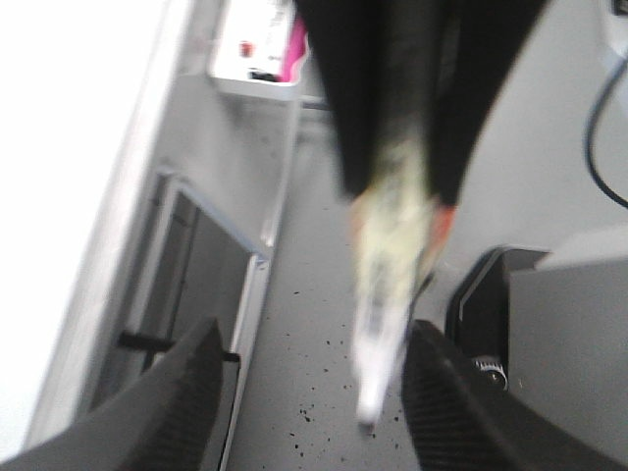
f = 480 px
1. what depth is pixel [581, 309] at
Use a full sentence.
In camera coordinates, pixel [581, 309] has a depth of 64.3 cm.
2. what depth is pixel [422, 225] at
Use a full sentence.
In camera coordinates, pixel [422, 225] has a depth of 11.1 cm.
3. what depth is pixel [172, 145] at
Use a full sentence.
In camera coordinates, pixel [172, 145] has a depth of 38.1 cm.
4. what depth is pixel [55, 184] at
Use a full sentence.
In camera coordinates, pixel [55, 184] has a depth of 25.2 cm.
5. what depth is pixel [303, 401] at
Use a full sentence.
In camera coordinates, pixel [303, 401] has a depth of 98.8 cm.
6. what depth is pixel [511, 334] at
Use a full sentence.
In camera coordinates, pixel [511, 334] has a depth of 81.5 cm.
